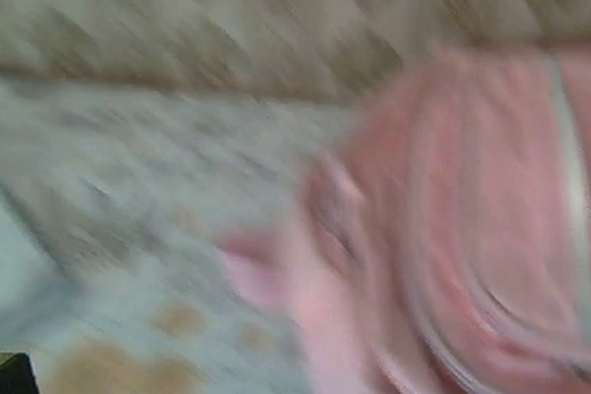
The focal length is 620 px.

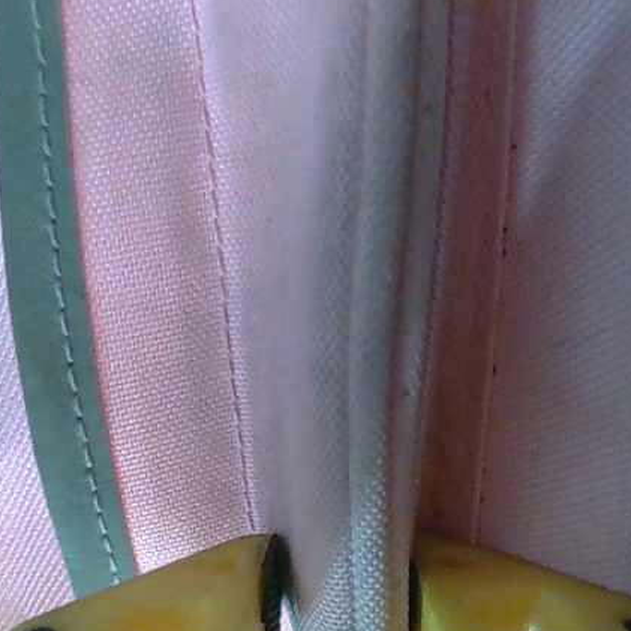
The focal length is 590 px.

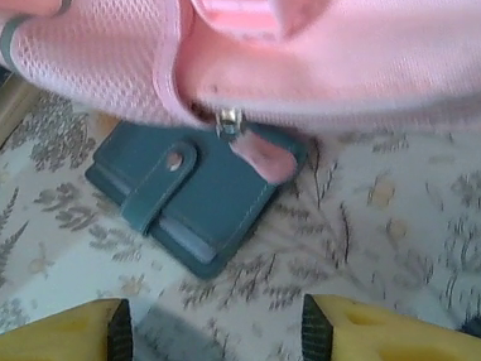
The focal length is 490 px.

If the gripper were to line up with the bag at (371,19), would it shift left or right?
right
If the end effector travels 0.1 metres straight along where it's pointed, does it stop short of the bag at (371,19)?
no
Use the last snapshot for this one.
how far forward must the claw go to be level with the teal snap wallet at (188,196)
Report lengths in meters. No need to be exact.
0.14
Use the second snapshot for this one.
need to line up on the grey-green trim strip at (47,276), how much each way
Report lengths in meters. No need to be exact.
0.05 left, then 0.04 up
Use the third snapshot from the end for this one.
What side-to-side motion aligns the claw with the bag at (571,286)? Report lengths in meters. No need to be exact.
0.11 right
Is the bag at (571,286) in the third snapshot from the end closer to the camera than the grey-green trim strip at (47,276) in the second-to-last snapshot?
no
